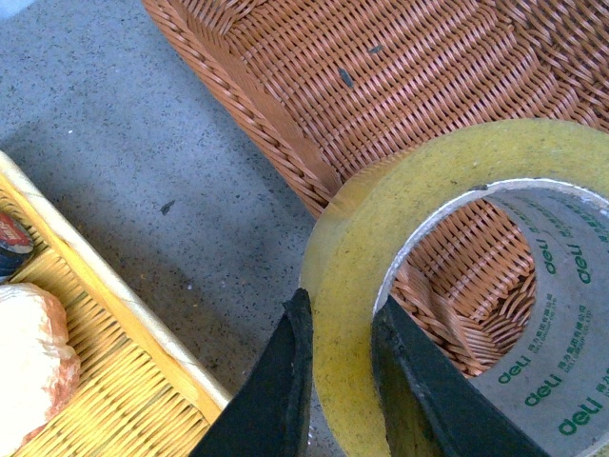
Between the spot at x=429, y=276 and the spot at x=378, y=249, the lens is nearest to the spot at x=378, y=249.
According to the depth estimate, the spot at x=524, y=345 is 13.8 cm from the camera.
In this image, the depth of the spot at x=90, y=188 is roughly 28.0 cm.
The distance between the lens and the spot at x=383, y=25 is 28.2 cm.
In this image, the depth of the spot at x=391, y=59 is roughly 27.7 cm.
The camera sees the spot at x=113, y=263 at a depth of 26.8 cm.
